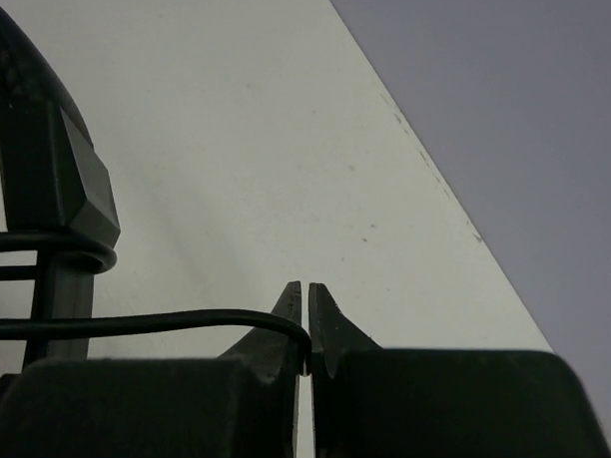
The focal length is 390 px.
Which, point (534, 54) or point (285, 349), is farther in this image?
point (534, 54)

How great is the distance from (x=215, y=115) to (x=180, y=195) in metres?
0.123

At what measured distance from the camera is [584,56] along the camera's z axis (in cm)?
44.5

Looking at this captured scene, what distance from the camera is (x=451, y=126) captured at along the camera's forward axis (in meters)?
0.598

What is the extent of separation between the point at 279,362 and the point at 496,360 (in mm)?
48

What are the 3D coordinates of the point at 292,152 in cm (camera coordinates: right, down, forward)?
(-1.8, -10.2, 52.3)

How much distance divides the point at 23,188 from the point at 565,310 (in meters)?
0.658

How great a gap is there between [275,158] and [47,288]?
394mm

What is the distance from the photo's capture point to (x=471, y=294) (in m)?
0.569

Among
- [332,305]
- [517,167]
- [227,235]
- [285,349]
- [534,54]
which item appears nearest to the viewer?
[285,349]

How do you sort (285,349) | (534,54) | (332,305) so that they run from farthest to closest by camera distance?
(534,54)
(332,305)
(285,349)

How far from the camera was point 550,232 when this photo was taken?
1.784 ft

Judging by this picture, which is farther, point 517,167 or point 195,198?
point 517,167

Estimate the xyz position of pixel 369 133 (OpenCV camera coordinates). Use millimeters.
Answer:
(99, -147, 601)

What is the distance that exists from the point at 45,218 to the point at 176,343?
280mm

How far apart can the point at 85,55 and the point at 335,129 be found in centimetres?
32.7

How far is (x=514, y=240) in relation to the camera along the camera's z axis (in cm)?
58.7

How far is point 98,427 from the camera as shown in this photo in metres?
0.031

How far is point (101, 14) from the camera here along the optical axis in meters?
0.475

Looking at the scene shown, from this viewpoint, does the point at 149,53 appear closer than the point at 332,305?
No

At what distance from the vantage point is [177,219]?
42.3cm

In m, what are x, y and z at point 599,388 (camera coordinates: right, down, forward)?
(0.433, 0.235, 0.568)

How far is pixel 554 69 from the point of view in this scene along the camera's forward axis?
47.1 cm
